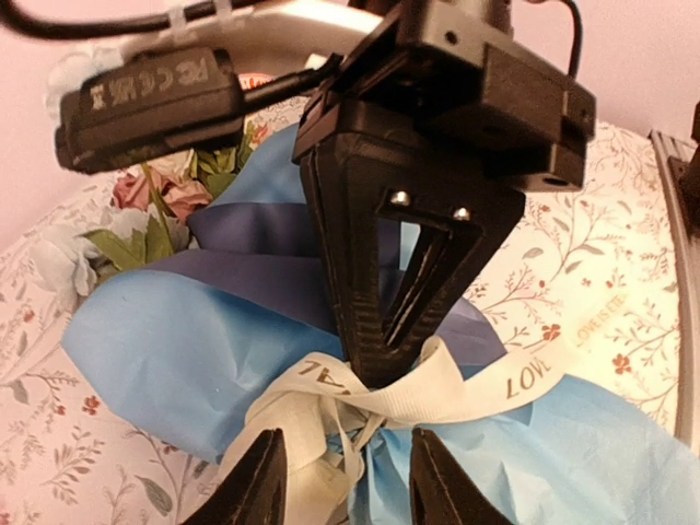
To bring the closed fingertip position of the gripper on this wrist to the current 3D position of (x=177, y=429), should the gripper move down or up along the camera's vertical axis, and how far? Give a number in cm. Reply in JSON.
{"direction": "down", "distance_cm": 2.3}

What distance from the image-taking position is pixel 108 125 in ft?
0.241

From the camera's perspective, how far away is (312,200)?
0.118 m

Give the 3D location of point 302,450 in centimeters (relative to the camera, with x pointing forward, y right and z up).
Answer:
(10.9, -1.4, -6.2)

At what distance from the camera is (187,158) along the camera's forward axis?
0.239m

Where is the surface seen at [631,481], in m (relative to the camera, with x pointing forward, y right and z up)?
(0.121, 0.138, -0.109)

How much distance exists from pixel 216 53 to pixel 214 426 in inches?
5.46

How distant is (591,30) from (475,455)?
0.671 meters

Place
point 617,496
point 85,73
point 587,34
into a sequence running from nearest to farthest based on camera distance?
1. point 85,73
2. point 617,496
3. point 587,34

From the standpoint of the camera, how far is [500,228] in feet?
0.362

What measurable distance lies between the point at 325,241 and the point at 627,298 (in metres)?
0.292

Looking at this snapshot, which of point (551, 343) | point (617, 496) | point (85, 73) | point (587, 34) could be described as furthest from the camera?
point (587, 34)

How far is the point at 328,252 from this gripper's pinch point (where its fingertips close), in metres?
0.056

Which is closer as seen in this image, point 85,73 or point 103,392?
point 85,73

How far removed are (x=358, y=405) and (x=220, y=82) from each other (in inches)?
3.83

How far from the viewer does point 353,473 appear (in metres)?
0.114

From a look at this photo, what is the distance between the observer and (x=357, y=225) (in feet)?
0.320

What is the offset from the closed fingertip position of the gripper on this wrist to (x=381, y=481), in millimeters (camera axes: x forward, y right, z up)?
(27, 12, -31)

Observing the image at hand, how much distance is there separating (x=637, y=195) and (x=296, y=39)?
457 mm

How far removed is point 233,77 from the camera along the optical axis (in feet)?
0.271

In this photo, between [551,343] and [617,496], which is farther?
[551,343]

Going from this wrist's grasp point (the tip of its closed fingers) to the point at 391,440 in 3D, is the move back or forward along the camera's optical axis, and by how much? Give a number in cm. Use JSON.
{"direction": "forward", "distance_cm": 2.8}

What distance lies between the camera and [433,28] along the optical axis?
0.207 feet

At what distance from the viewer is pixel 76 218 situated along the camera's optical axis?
0.385 m

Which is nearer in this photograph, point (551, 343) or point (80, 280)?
point (80, 280)

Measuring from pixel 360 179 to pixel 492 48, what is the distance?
1.79 inches

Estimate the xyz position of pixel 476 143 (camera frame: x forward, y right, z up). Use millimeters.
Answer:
(95, 36, 31)
